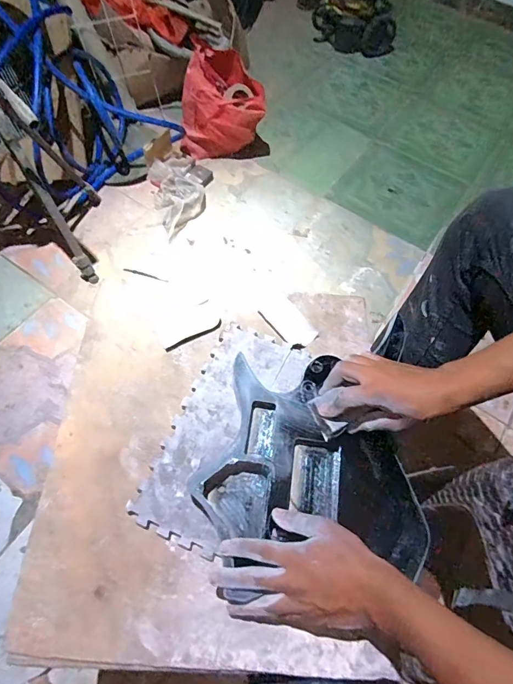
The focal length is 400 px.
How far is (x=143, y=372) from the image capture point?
0.603 meters

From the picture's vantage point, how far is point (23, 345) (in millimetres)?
1046

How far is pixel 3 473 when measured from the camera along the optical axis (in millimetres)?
903

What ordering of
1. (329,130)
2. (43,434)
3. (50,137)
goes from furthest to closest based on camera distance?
(329,130)
(50,137)
(43,434)

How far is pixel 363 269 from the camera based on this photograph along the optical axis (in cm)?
121.7

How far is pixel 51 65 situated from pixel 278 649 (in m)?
1.302

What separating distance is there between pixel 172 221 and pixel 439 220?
85.2cm

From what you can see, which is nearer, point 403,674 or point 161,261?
point 403,674

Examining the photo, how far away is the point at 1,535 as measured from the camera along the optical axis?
84.7 cm

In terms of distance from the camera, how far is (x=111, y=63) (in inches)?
50.42

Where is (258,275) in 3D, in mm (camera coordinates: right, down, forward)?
(8, -199, 1195)

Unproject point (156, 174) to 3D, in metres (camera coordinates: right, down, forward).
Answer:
(-0.318, -0.532, 1.277)

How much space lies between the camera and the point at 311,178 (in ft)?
4.518

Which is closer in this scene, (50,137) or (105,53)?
(50,137)

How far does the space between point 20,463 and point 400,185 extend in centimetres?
138.1

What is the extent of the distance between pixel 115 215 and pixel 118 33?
0.583 m

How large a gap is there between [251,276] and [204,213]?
0.277 metres

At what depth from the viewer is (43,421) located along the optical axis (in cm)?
96.9

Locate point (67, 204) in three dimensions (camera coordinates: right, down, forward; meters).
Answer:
(-0.559, -0.409, 1.197)

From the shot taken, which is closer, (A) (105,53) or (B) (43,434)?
(B) (43,434)

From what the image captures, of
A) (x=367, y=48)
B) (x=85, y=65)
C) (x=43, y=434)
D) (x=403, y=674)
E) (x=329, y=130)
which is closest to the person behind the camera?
(x=403, y=674)

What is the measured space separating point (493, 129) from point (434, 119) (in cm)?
23.7

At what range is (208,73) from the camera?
1.185m
